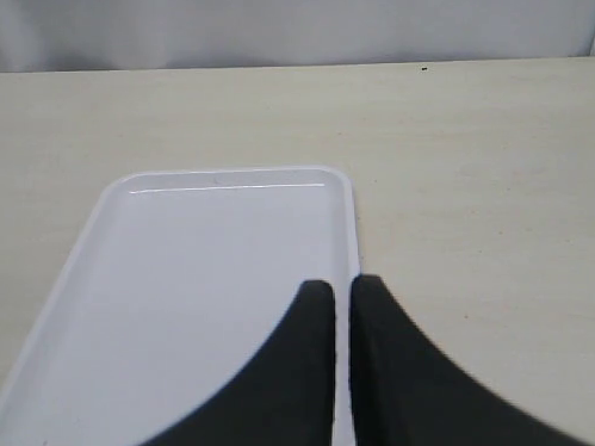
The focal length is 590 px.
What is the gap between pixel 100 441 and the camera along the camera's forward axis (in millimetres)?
299

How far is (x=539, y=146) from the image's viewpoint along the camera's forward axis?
480 millimetres

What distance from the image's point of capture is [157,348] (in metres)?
0.341

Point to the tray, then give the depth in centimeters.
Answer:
[202,267], 39.2 centimeters

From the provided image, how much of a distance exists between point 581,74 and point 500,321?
367 millimetres

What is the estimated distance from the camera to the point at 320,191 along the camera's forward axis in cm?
44.9

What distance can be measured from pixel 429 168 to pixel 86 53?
42.7 cm

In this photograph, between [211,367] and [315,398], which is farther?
[211,367]

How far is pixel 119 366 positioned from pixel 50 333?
49mm

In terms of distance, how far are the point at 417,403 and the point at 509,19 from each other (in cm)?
61.0

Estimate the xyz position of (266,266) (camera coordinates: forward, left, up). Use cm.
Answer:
(38.7, 2.0, -2.8)

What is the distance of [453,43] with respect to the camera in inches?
24.33

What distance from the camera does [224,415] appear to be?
0.069 metres

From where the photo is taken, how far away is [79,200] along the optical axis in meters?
0.463

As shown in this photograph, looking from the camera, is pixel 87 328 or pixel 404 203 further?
pixel 404 203

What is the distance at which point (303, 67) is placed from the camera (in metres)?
0.642

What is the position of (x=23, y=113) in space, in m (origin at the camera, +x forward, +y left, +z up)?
(0.591, 0.271, 0.109)

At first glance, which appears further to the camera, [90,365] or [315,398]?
[90,365]
